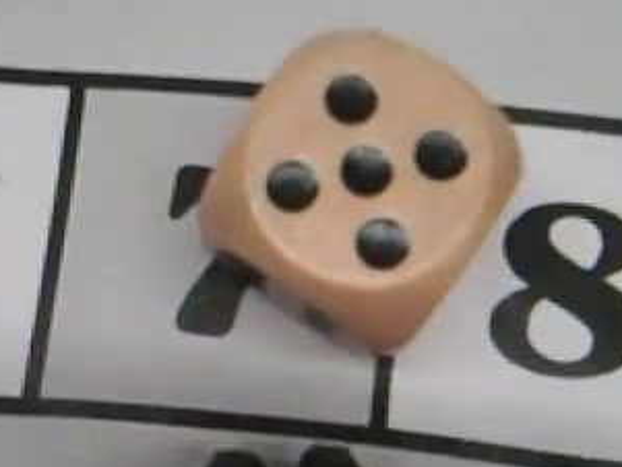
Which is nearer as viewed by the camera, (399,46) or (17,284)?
(399,46)

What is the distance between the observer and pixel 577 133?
14.0 cm

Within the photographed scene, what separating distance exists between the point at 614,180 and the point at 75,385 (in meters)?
0.08

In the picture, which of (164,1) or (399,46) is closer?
(399,46)

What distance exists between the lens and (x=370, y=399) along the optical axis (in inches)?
5.22

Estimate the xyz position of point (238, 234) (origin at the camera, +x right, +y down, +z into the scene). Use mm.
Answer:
(-8, 0, 111)

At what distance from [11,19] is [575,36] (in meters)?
0.08

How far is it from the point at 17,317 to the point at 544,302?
0.07 meters

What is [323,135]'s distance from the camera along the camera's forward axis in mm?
110

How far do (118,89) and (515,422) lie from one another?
0.227ft

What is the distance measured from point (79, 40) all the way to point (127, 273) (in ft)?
0.11

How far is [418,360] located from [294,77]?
4.3 centimetres

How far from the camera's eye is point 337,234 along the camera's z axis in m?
0.11

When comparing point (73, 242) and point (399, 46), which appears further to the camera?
point (73, 242)

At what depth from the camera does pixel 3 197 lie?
137 millimetres

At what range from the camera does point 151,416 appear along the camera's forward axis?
0.13m

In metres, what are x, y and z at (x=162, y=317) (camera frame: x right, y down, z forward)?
(-0.020, 0.011, 0.134)

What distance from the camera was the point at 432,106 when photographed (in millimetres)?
111

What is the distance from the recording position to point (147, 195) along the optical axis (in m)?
0.14

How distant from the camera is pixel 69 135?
0.455ft

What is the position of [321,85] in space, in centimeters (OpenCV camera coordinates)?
(0.1, -1.6, 11.2)
